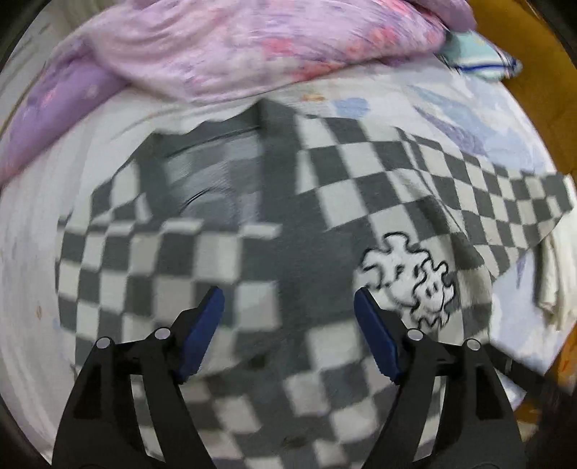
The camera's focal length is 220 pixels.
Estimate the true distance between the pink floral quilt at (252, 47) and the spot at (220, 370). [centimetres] I'd say 41.7cm.
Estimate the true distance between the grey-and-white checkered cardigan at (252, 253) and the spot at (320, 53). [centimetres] I'd say 30.5cm.
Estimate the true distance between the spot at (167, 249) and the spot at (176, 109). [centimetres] I'd say 24.0cm.
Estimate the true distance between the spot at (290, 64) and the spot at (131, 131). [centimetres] I'd say 28.1cm.
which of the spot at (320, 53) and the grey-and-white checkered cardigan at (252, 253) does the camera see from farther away The spot at (320, 53).
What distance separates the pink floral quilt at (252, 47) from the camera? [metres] Roughly 0.246m.
